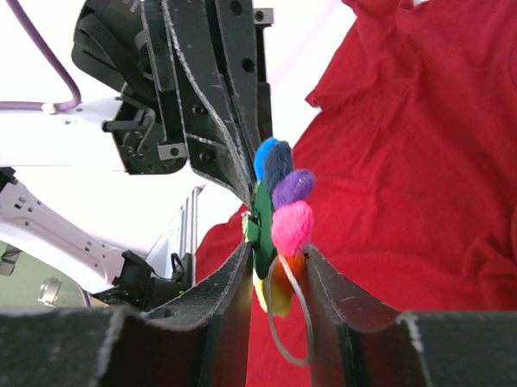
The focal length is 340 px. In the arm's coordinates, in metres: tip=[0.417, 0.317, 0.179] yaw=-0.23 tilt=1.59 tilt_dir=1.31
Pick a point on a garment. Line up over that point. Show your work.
Garment: pixel (427, 147)
Spot straight below the gripper: (277, 248)
Gap right in the picture ~ 0.038 m
Gap up in the picture ~ 0.155 m
Picture right, in the arm's axes = (cos(yaw), sin(yaw)) = (cos(-0.23), sin(-0.23)) = (0.974, -0.228)
Picture up, in the arm's axes = (-sin(yaw), cos(yaw)) = (0.228, 0.974)
Move = gap right * picture right + gap up * picture up = 0.038 * (0.974, -0.228) + 0.155 * (0.228, 0.974) = (0.072, 0.142) m
New position = tip + move = (0.417, 0.317) + (0.072, 0.142) = (0.489, 0.459) m
Distance to move = sqrt(0.072**2 + 0.142**2) = 0.159 m
Lined up before the move (within 0.02 m)? 0.159 >= 0.02, so no
